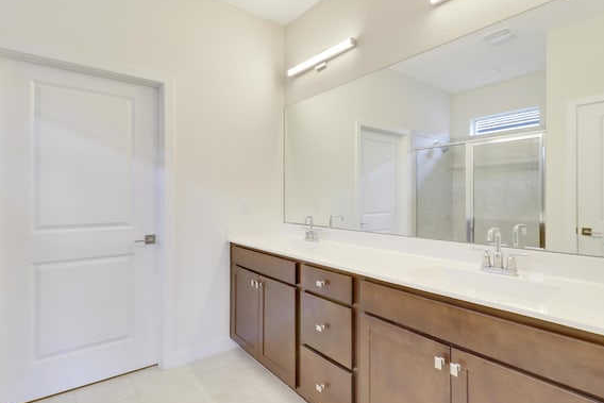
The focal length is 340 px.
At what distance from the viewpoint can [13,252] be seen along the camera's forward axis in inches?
75.5

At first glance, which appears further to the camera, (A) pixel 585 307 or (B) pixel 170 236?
(B) pixel 170 236

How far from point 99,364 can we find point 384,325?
6.11 ft

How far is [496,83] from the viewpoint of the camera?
61.1 inches

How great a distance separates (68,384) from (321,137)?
2.28 meters

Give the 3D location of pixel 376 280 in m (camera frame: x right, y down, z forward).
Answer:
(0.32, 0.33, 1.41)

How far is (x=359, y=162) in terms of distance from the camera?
227 cm

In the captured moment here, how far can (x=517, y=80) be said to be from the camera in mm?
1471

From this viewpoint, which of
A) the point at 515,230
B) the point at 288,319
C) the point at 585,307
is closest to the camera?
the point at 585,307

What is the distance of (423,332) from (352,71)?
1.71 meters

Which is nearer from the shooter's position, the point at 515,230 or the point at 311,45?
the point at 515,230

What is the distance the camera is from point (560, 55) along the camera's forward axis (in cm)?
133

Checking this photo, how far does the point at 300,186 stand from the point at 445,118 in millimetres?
1287

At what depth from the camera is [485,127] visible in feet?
5.28

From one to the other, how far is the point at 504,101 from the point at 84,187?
93.1 inches

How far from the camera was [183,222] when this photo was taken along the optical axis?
237 cm

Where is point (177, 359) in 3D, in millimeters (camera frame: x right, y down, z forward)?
(-858, 1093, 2344)

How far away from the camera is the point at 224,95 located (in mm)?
2563

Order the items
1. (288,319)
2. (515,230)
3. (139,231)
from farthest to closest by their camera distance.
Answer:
1. (139,231)
2. (288,319)
3. (515,230)

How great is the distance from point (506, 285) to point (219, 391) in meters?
1.71

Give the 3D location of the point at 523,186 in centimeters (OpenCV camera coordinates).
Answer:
(97, -7, 144)

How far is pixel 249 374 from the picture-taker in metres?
2.23
